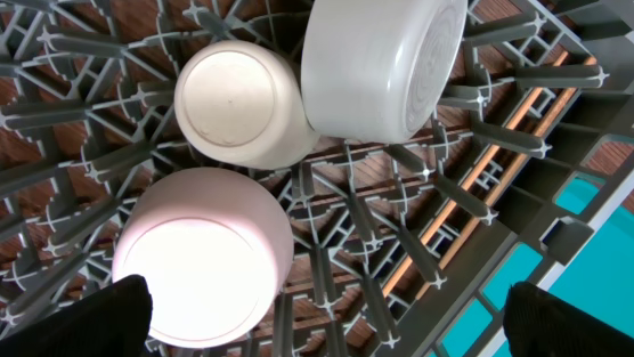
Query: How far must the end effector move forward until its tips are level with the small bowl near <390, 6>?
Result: 4.1 inches
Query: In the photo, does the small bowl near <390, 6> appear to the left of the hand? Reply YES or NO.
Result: NO
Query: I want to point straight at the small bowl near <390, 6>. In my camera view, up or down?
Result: up
